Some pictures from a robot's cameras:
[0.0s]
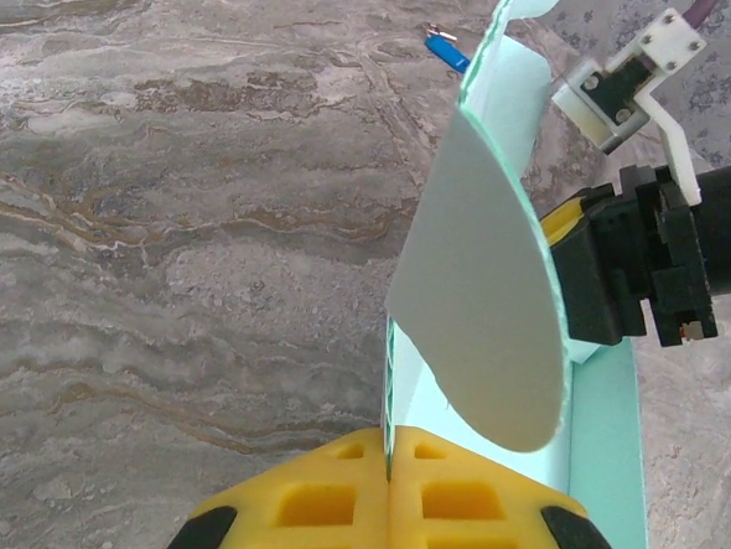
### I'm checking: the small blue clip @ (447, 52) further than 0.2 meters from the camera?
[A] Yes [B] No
A

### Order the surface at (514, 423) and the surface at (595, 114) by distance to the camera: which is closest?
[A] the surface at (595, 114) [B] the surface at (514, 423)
B

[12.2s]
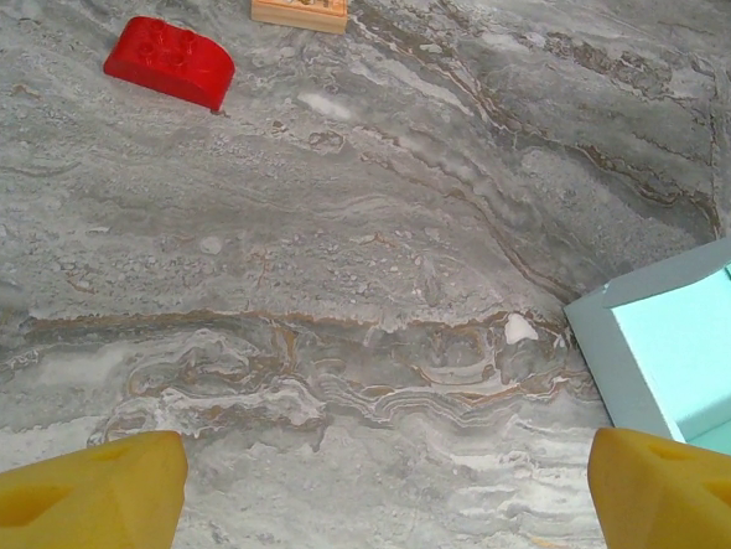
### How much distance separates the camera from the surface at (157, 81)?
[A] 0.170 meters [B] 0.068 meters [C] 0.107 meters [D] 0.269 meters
D

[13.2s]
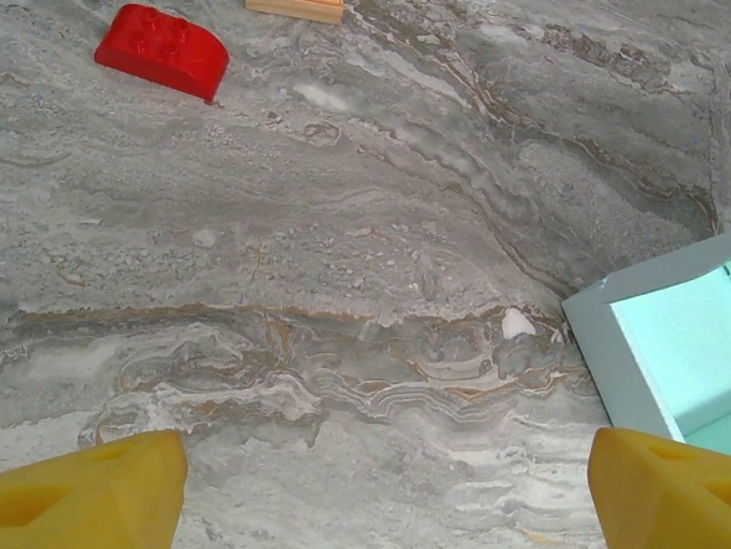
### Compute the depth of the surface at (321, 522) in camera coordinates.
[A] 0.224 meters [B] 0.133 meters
A

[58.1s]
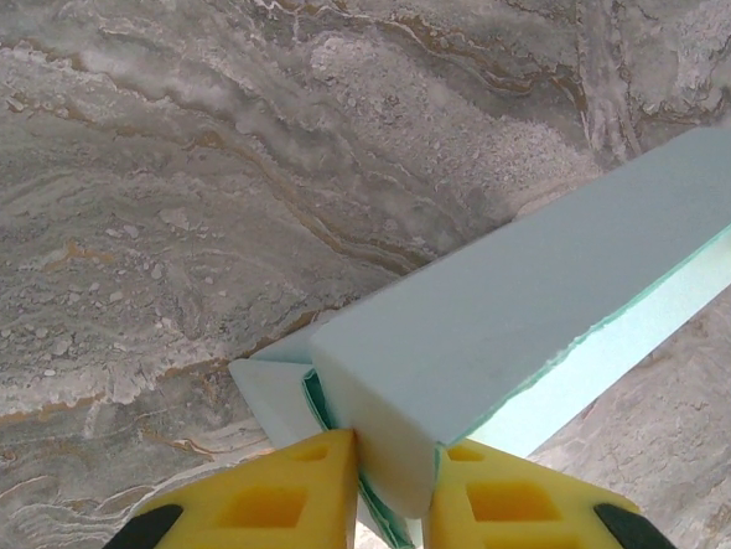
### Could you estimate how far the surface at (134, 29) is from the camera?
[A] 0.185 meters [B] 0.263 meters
A

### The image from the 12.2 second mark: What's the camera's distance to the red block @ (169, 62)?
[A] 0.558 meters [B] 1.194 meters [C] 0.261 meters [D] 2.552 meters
C

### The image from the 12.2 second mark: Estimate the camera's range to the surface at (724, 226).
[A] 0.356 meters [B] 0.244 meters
A

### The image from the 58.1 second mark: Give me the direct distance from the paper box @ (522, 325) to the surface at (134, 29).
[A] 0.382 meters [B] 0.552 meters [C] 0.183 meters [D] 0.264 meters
C

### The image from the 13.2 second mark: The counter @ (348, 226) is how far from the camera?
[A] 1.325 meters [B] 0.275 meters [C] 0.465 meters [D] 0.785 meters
B

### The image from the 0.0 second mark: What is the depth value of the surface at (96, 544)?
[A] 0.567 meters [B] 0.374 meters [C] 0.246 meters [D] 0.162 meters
D

